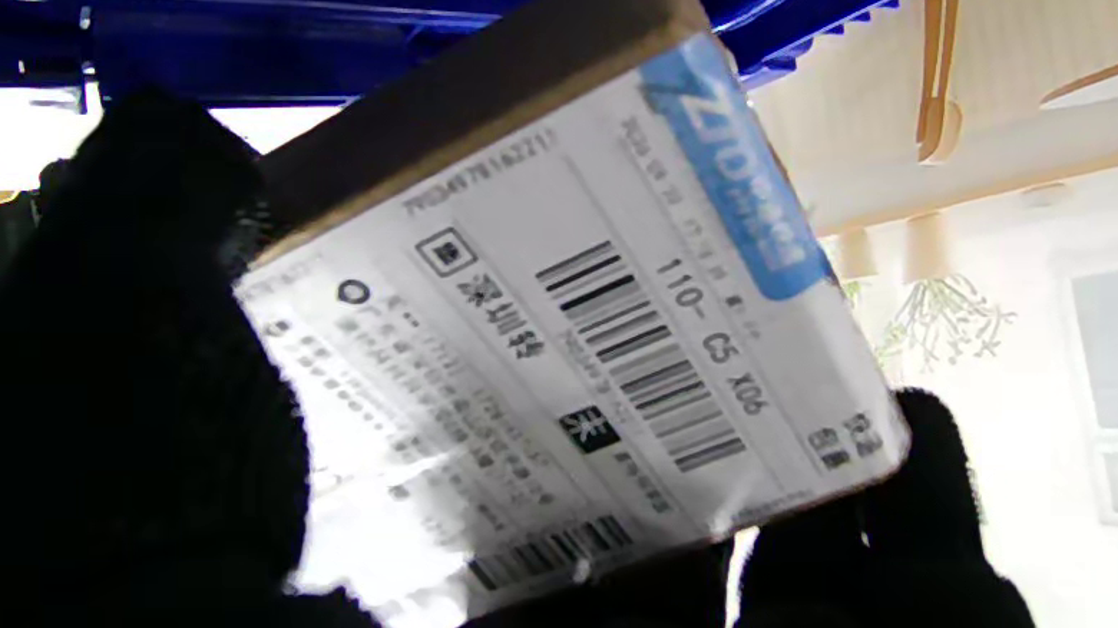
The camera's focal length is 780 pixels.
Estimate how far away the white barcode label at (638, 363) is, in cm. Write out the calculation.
Physical size: about 1.0 cm
Opposite edges: (614, 381), (676, 337)
Apparent size = sqrt((676 - 614)^2 + (381 - 337)^2) = 76 px
Distance from the camera = focal length * physical size / apparent size = 780 * 1.0 / 76 = 10.3 cm
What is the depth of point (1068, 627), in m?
0.479
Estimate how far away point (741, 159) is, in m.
0.090
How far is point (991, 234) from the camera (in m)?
0.546
